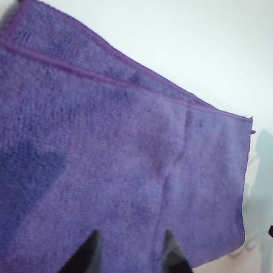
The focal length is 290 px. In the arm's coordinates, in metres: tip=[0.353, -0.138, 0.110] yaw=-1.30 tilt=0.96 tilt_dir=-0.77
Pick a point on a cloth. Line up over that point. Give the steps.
Cloth: pixel (92, 143)
Spot straight below the gripper: (38, 199)
Offset right in the picture ~ 0.027 m
Offset up in the picture ~ 0.024 m
Picture right, in the arm's axes = (cos(yaw), sin(yaw)) = (cos(-1.30), sin(-1.30)) = (0.267, -0.964)
Picture up, in the arm's axes = (-sin(yaw), cos(yaw)) = (0.964, 0.267)
Move = offset right * picture right + offset up * picture up = 0.027 * (0.267, -0.964) + 0.024 * (0.964, 0.267) = (0.030, -0.020) m
Goal = tip + move = (0.353, -0.138) + (0.030, -0.020) = (0.383, -0.158) m
Distance to move = sqrt(0.030**2 + (-0.020)**2) = 0.036 m
Lined up to begin with (within 0.02 m)? 0.036 >= 0.02, so no
